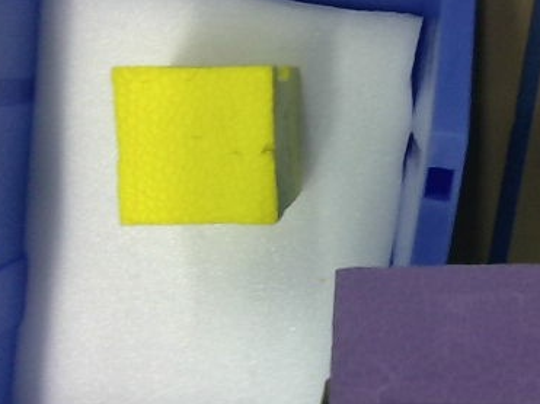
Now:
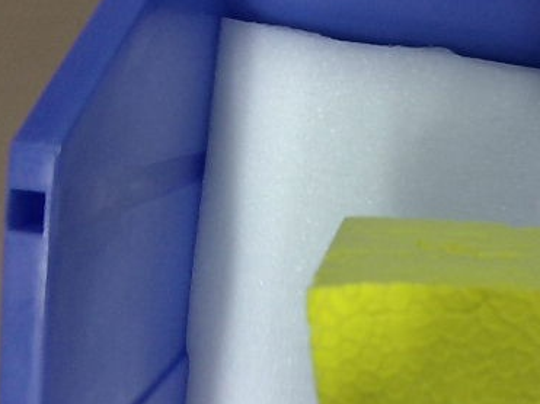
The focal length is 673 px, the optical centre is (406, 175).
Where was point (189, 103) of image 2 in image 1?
[6, 32]
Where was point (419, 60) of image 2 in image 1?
out of view
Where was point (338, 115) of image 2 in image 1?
[148, 46]
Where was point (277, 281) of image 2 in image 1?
[101, 191]
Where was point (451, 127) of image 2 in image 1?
[247, 56]
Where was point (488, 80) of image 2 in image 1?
[276, 16]
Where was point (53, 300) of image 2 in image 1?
out of view
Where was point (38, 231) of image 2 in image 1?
out of view
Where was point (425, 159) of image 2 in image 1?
hidden
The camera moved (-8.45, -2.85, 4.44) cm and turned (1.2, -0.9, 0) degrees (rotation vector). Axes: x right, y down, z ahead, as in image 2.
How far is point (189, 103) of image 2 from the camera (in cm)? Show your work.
Same point in image 1: (6, 32)
Lens distortion: small
With the camera's turn undone = (6, 32) rotated by (-1.2, 0.9, 0) degrees = (22, 48)
Parallax in x = 22 - 189 = -167 px
Pixels from centre = 22 - 406 = -384 px
Depth = (focal length × move right - pixels from centre × move ahead) / parallax = (673 × (-8.45) - (-384) × 4.44) / (-167) = (-5686.85 - (-1704.96)) / (-167) = -3981.89 / (-167) = 23.8 cm
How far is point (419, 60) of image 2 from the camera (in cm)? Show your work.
Same point in image 1: out of view, so can't triangulate
Estimated depth ≈ 25.8 cm
